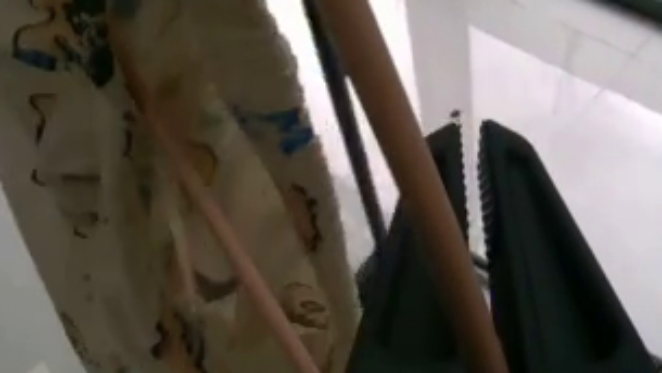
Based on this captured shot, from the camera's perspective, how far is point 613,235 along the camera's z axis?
3.739 feet

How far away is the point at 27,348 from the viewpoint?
123.4cm

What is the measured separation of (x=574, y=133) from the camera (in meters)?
1.259

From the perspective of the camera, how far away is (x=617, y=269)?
1.105 m

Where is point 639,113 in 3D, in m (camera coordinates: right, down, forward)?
(0.577, -0.136, 1.254)

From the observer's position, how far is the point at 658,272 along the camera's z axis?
3.577 feet

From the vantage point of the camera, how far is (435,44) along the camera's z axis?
4.714 feet

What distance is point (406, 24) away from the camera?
148.7cm

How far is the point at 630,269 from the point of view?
1102mm

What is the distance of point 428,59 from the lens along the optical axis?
4.652 feet
